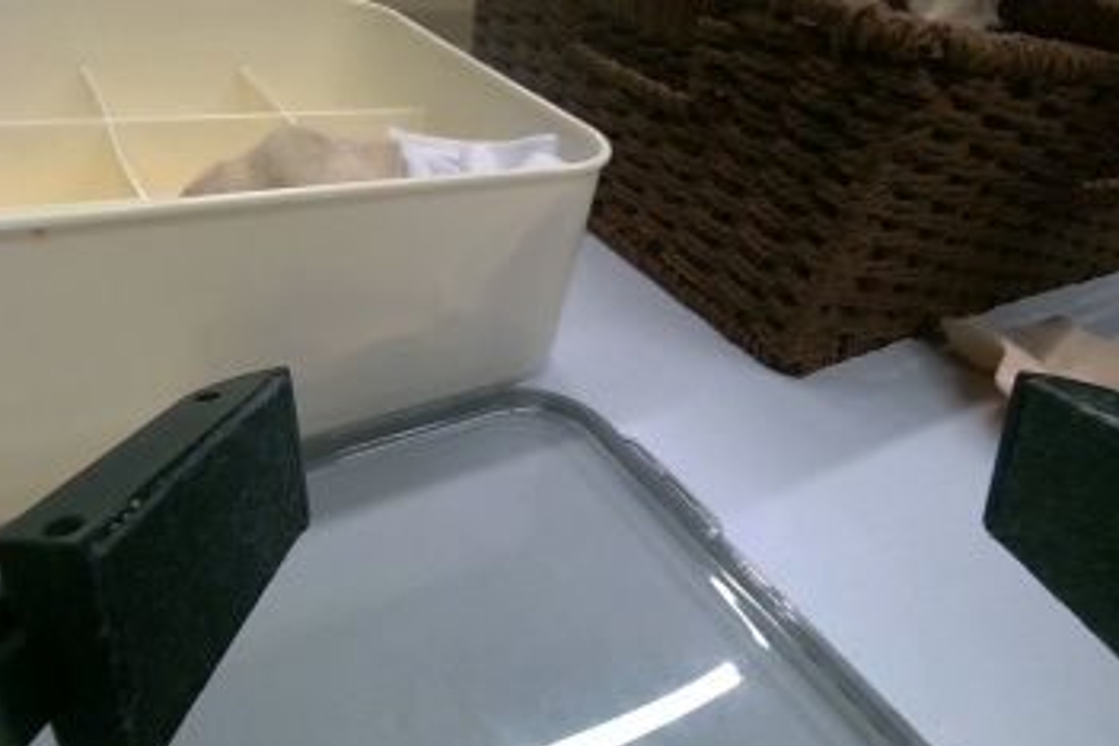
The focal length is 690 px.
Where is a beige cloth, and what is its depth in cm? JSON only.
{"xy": [298, 157], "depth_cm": 16.8}
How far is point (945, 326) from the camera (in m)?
0.288
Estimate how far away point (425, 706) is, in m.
0.138
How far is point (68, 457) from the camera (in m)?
0.150
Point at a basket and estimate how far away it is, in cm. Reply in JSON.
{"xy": [884, 167], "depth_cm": 20.5}
